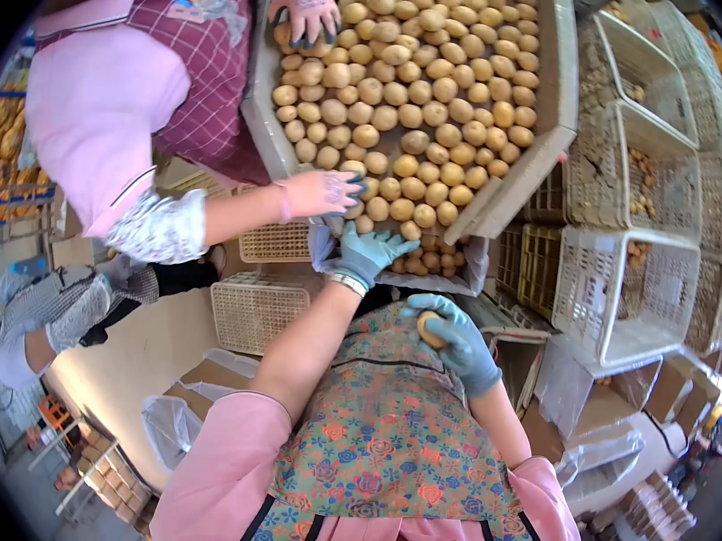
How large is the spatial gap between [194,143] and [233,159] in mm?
143

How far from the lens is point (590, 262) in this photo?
1.870 ft

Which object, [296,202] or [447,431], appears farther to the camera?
[296,202]

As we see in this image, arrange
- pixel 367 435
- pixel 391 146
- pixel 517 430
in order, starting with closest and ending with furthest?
pixel 367 435 < pixel 517 430 < pixel 391 146

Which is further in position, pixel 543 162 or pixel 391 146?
pixel 391 146

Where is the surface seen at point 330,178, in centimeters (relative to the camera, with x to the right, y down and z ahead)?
(-5.1, -15.1, 43.9)

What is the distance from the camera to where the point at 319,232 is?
696 millimetres

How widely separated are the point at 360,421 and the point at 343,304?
206 mm

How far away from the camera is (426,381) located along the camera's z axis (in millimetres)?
451

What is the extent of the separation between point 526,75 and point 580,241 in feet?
1.646

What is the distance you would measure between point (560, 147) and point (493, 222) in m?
0.196

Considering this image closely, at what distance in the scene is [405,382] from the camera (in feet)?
1.388

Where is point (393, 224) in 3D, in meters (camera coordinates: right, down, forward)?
(0.069, -0.098, 0.593)

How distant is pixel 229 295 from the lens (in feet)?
3.959

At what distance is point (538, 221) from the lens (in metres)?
0.906

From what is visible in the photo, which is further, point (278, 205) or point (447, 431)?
point (278, 205)

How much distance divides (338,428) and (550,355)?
78.7cm

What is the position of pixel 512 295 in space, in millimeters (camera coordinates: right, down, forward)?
(682, 110, 1129)

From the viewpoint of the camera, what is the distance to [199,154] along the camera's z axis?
43.6 centimetres

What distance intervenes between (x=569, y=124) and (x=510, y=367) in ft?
2.802

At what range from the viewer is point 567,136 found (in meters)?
0.351

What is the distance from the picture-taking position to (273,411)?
29.7cm

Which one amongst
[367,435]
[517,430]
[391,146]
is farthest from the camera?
[391,146]
